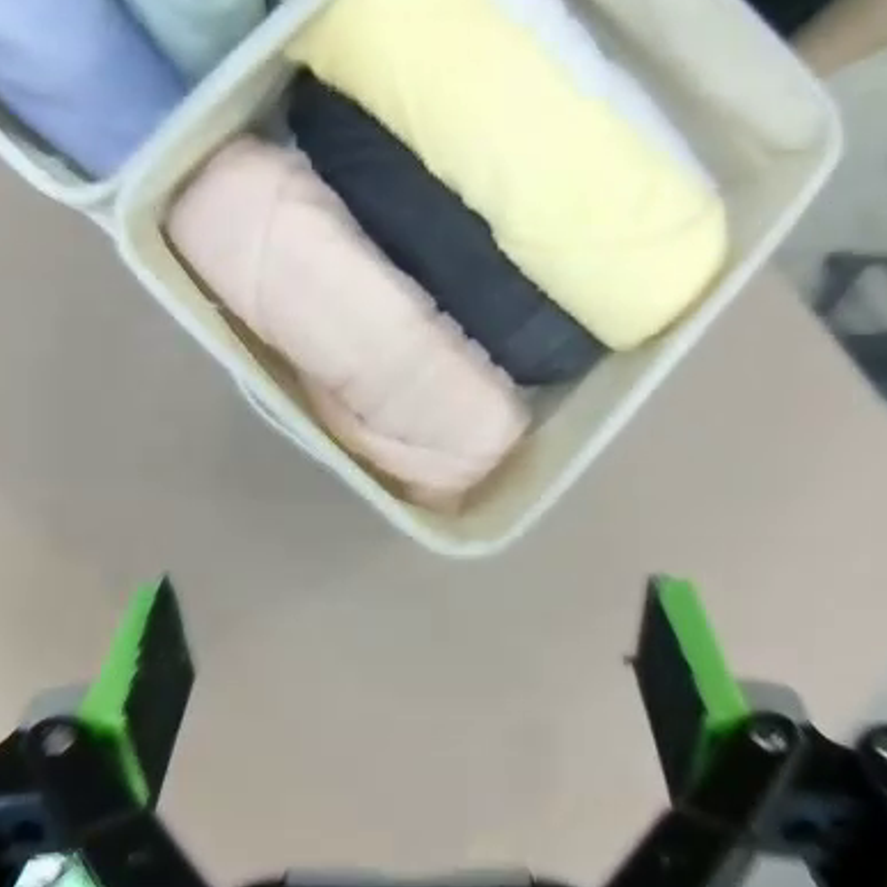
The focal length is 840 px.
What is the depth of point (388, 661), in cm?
47.6
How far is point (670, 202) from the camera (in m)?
0.34
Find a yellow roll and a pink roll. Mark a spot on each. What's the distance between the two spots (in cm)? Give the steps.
Yellow roll: at (585, 202), depth ≈ 34.6 cm
Pink roll: at (411, 397), depth ≈ 39.7 cm
Gap in the image plane ≈ 11.2 cm
Depth gap = 39.7 - 34.6 = 5.1 cm
Straight-line distance = sqrt(gap in the image plane^2 + depth gap^2) = sqrt(11.2^2 + 5.1^2) = 12.3 cm
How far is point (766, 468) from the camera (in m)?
0.49
